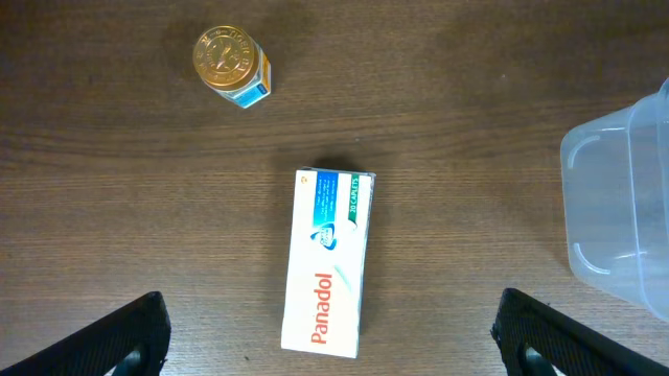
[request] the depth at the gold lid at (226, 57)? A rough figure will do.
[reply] ~0.21 metres
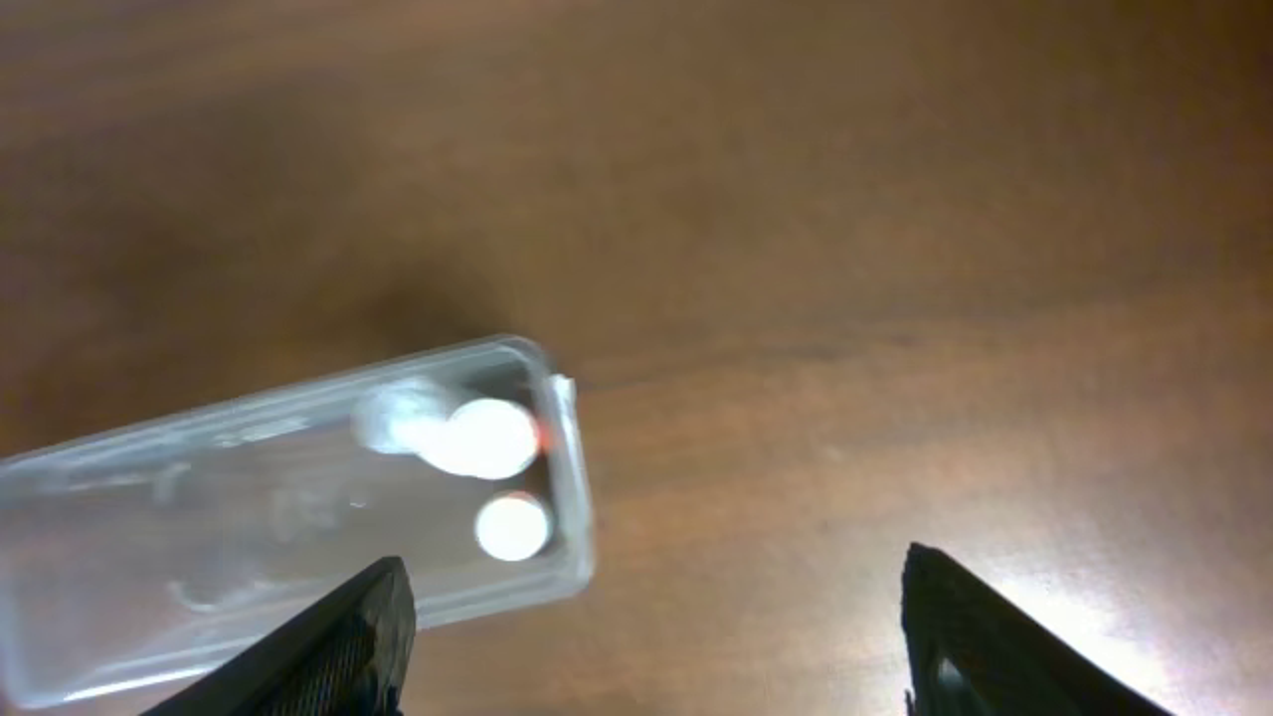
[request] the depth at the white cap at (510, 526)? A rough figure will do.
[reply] ~0.30 metres
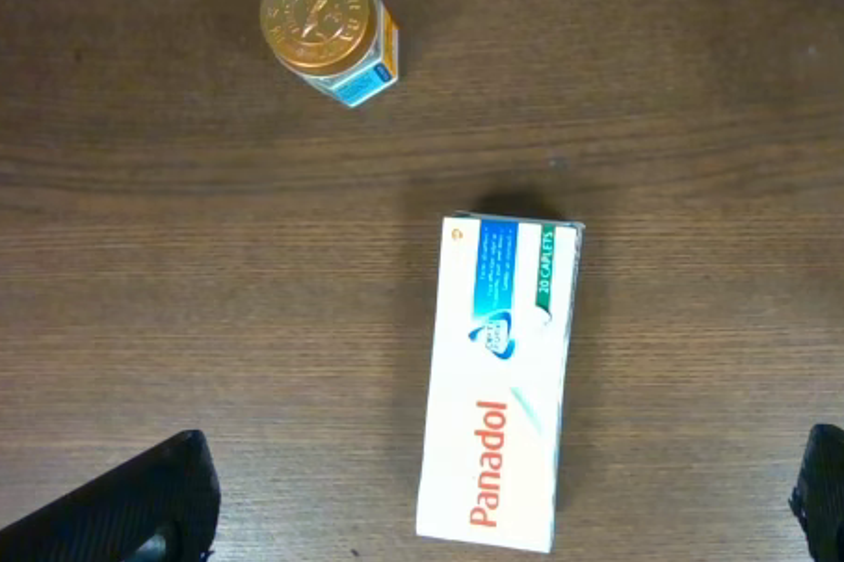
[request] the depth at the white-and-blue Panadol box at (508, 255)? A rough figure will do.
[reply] ~0.22 metres
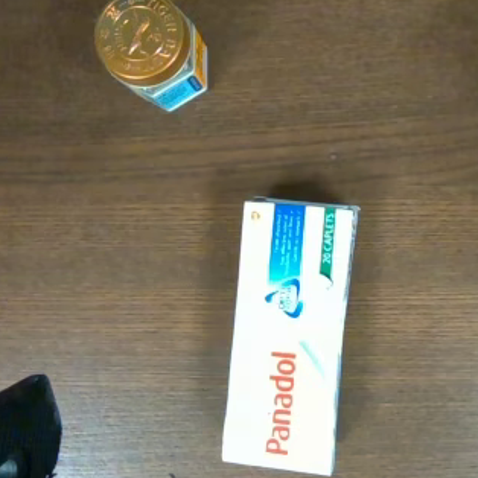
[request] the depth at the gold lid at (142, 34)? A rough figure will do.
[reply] ~0.21 metres
